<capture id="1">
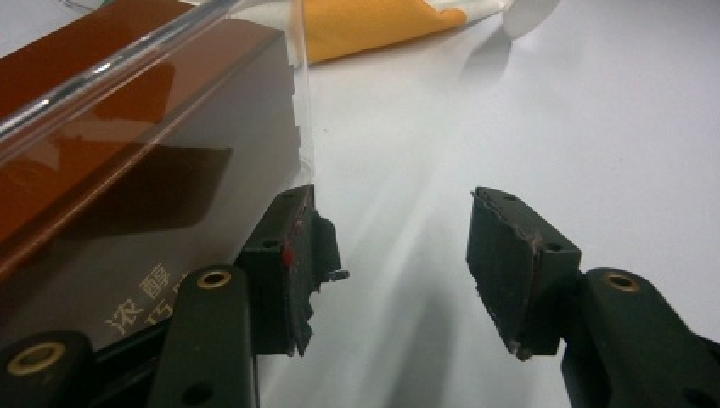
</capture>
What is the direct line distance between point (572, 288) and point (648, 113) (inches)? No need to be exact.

6 inches

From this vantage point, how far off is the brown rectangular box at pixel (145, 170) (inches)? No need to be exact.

3 inches

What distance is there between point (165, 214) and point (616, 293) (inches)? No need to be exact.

3 inches

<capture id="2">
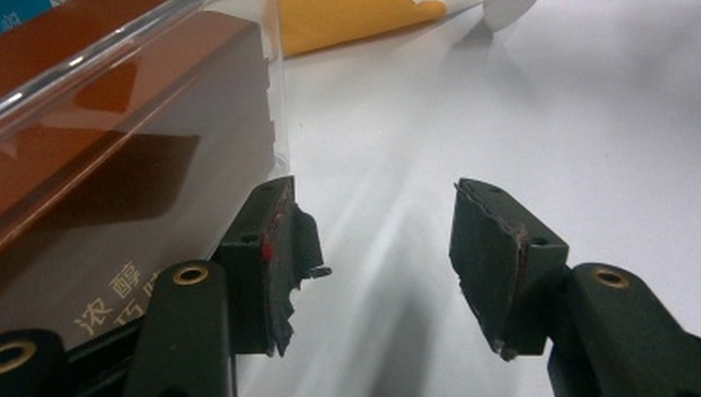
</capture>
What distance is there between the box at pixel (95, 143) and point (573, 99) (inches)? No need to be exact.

8 inches

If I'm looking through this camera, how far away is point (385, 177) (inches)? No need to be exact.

6 inches

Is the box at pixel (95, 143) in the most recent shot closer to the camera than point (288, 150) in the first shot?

yes

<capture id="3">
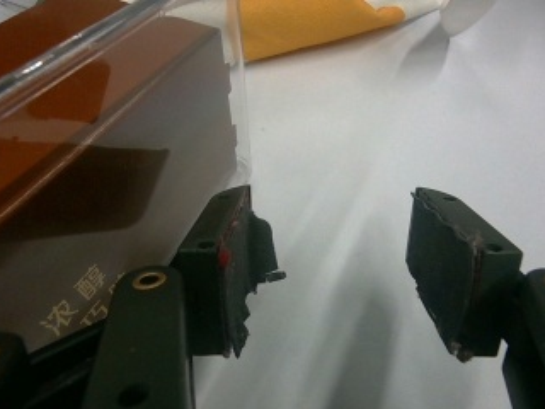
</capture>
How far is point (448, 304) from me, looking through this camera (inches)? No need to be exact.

3 inches

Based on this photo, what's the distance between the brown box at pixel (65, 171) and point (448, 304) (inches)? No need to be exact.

3 inches

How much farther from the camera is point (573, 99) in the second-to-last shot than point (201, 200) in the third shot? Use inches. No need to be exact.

3 inches

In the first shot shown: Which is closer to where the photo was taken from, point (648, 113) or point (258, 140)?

point (258, 140)

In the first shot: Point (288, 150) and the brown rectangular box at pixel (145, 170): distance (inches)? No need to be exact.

2 inches

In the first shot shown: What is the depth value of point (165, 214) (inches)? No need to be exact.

3 inches

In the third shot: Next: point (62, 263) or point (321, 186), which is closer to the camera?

point (62, 263)

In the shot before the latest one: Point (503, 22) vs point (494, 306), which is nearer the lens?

point (494, 306)

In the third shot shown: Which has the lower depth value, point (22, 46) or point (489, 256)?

point (489, 256)

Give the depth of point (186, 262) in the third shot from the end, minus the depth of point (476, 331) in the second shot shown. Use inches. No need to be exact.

-1 inch

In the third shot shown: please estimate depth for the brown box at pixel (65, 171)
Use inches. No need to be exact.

3 inches

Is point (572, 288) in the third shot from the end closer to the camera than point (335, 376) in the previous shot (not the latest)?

yes

